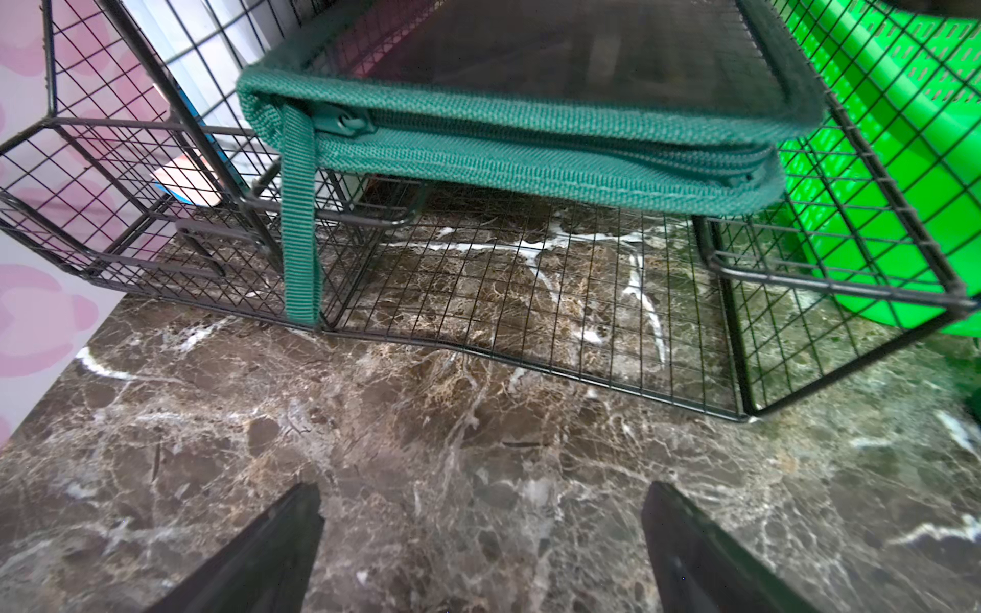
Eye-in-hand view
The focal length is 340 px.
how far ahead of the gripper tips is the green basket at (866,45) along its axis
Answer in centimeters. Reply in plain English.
15.9 centimeters from the fingertips.

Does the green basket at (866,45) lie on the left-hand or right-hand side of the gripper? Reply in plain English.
Hmm, right.

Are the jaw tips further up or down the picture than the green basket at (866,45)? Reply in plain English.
The jaw tips are further down in the picture.

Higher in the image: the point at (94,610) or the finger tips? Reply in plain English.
In the image, the finger tips appear higher than the point at (94,610).

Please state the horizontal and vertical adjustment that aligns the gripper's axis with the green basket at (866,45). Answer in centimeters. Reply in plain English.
You'd move 20.7 centimeters right and 12.1 centimeters up.

